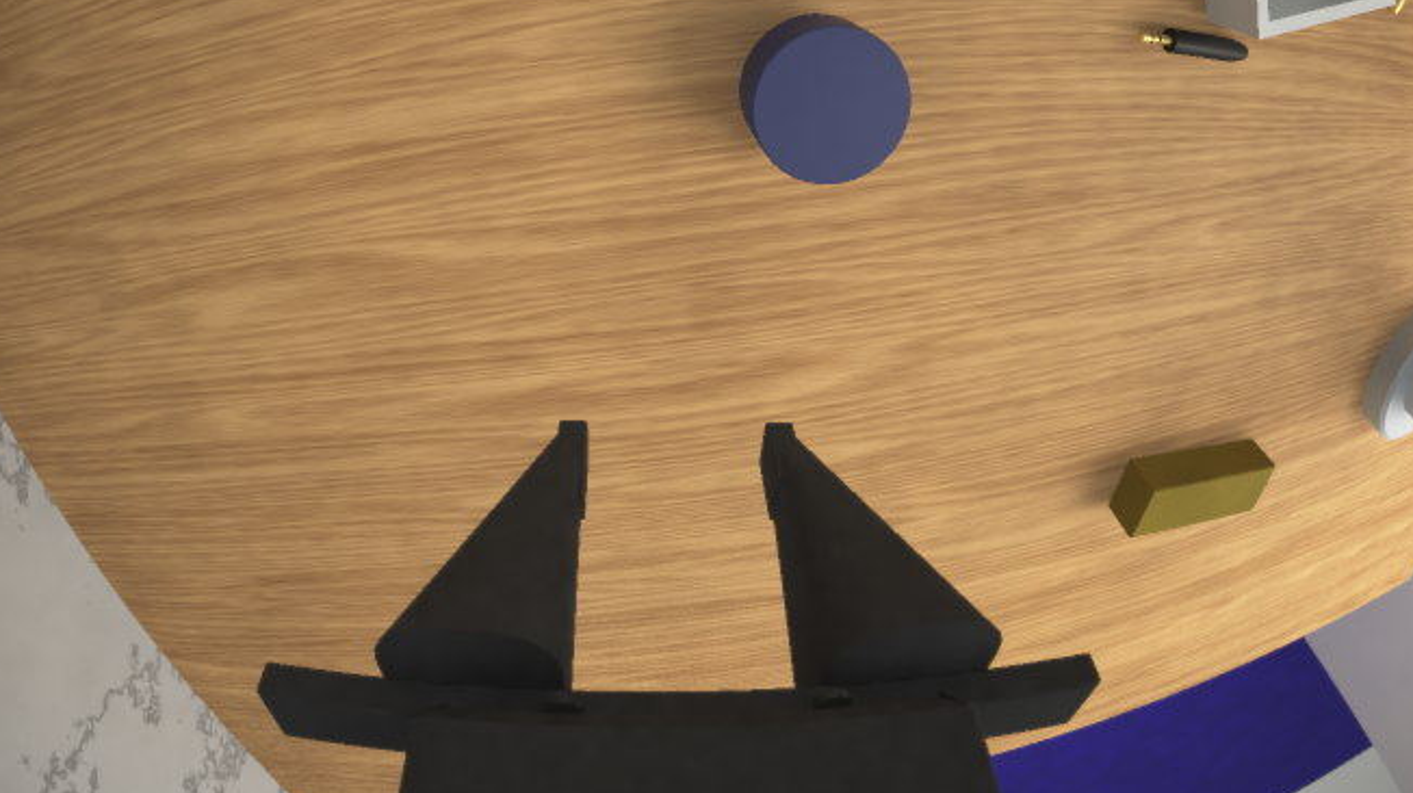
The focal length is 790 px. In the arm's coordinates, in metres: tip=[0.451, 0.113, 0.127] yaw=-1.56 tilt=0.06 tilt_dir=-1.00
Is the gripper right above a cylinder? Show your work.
Cylinder: pixel (824, 98)
Going straight down, the gripper lands at: (639, 201)
Gap right in the image ≈ 0.050 m
Gap up in the image ≈ 0.041 m
Image right, in the arm's axes = (cos(yaw), sin(yaw)) = (cos(-1.56), sin(-1.56)) = (0.011, -1.000)
Image up, in the arm's axes = (-sin(yaw), cos(yaw)) = (1.000, 0.011)
Move = gap right × image right + gap up × image up = 0.050 × (0.011, -1.000) + 0.041 × (1.000, 0.011) = (0.042, -0.050) m
Target = tip + move = (0.451, 0.113) + (0.042, -0.050) = (0.493, 0.063) m
Length of the move = √(0.042² + (-0.050)²) = 0.065 m
Lined up (within 0.02 m)? 0.065 ≥ 0.02, so no
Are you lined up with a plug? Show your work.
Plug: pixel (1197, 44)
Going straight down, the gripper lands at: (639, 201)
Gap right in the image ≈ 0.196 m
Gap up in the image ≈ 0.072 m
Image right, in the arm's axes = (cos(yaw), sin(yaw)) = (cos(-1.56), sin(-1.56)) = (0.011, -1.000)
Image up, in the arm's axes = (-sin(yaw), cos(yaw)) = (1.000, 0.011)
Move = gap right × image right + gap up × image up = 0.196 × (0.011, -1.000) + 0.072 × (1.000, 0.011) = (0.074, -0.195) m
Target = tip + move = (0.451, 0.113) + (0.074, -0.195) = (0.525, -0.082) m
Length of the move = √(0.074² + (-0.195)²) = 0.209 m
Lined up (within 0.02 m)? 0.209 ≥ 0.02, so no
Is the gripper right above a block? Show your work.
Block: pixel (1190, 486)
Going straight down, the gripper lands at: (639, 201)
Gap right in the image ≈ 0.269 m
Gap up in the image ≈ -0.127 m
Image right, in the arm's axes = (cos(yaw), sin(yaw)) = (cos(-1.56), sin(-1.56)) = (0.011, -1.000)
Image up, in the arm's axes = (-sin(yaw), cos(yaw)) = (1.000, 0.011)
Move = gap right × image right + gap up × image up = 0.269 × (0.011, -1.000) + (-0.127) × (1.000, 0.011) = (-0.124, -0.270) m
Target = tip + move = (0.451, 0.113) + (-0.124, -0.270) = (0.327, -0.157) m
Length of the move = √((-0.124)² + (-0.270)²) = 0.297 m
Lined up (within 0.02 m)? 0.297 ≥ 0.02, so no
